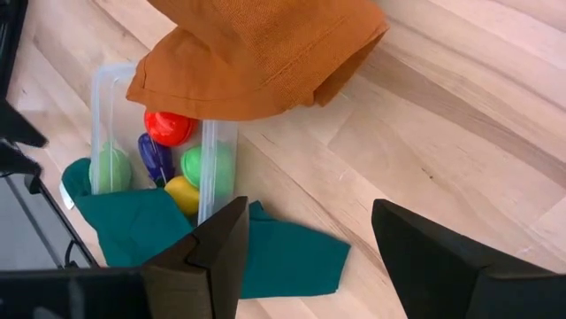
With the camera held level facing north, which way from centre lies the box located at column 118, row 127, east or west?
west
With the gripper at the image centre, which of its sides is less likely to bump the green cloth located at column 136, row 218, left or right?
right
